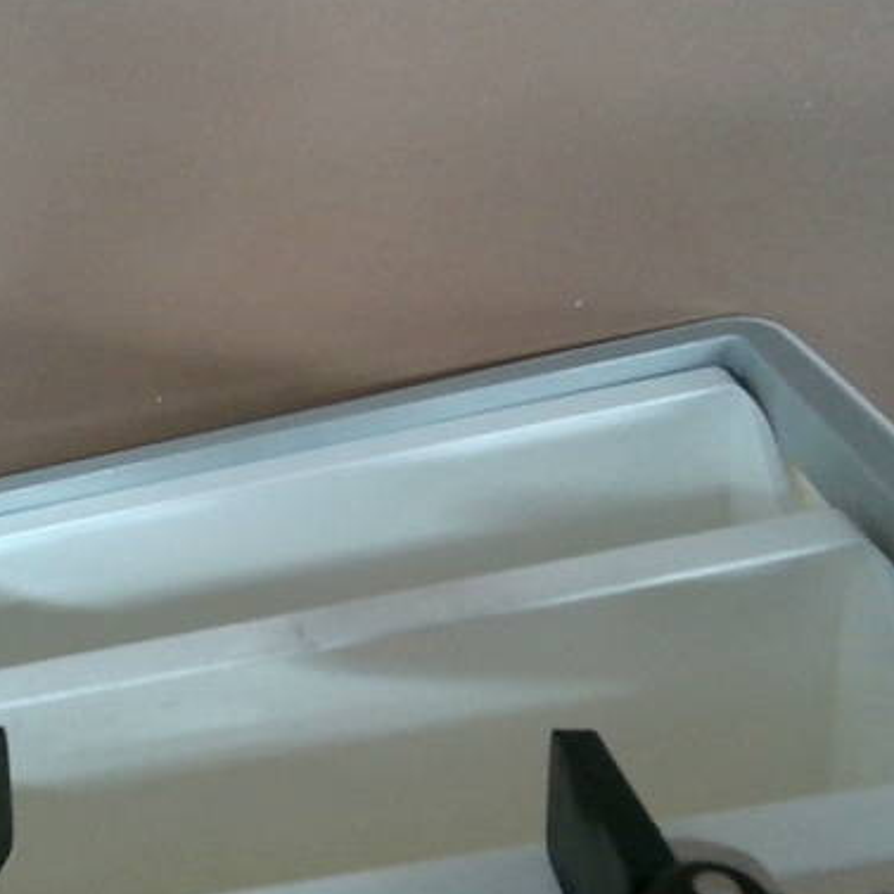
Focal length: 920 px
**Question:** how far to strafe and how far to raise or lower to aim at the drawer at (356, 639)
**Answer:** right 14 millimeters; up 16 millimeters

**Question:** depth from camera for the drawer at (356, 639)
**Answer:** 195 millimeters

